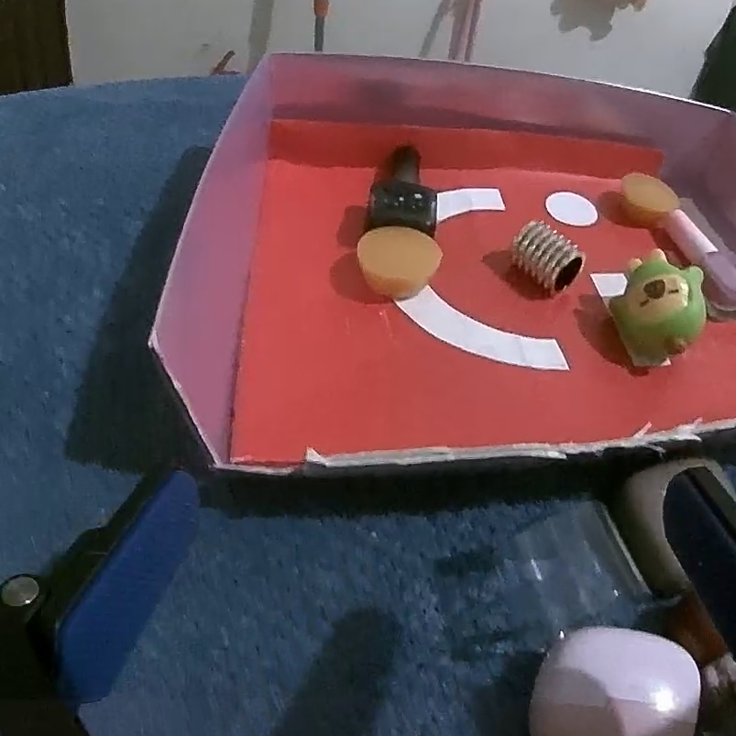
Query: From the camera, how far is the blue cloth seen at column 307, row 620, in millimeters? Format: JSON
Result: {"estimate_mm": 149}
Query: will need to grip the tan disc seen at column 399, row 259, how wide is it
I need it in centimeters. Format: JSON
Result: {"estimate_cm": 3.5}
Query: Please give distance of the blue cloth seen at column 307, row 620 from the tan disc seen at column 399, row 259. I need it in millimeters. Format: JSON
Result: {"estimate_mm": 153}
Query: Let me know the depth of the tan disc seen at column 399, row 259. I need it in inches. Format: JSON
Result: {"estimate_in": 9.8}
